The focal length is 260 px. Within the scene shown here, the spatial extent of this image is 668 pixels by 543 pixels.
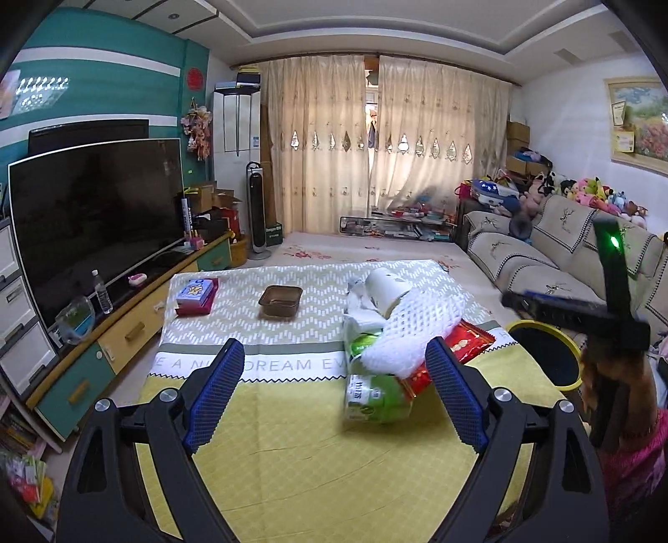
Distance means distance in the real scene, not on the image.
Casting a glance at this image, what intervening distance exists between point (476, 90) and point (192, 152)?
3.179m

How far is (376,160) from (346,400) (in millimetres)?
2941

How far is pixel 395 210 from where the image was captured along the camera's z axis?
2.826 meters

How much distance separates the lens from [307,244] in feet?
7.997

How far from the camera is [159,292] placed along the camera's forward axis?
130.3cm

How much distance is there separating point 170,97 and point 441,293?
8.316 feet

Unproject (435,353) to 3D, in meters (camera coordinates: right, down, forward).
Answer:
(0.046, 0.035, 0.104)

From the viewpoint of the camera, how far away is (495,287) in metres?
1.631

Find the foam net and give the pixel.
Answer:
(413, 330)

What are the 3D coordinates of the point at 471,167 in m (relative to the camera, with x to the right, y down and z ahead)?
(1.664, -1.283, 2.542)

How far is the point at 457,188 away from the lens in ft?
8.646

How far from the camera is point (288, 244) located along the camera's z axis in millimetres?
2465

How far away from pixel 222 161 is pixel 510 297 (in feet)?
8.726

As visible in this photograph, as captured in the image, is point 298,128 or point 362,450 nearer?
point 362,450

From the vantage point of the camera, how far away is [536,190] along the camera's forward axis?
1.838m

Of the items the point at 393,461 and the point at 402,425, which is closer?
the point at 393,461

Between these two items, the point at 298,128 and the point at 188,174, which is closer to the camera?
the point at 188,174

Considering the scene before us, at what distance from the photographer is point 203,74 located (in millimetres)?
1804
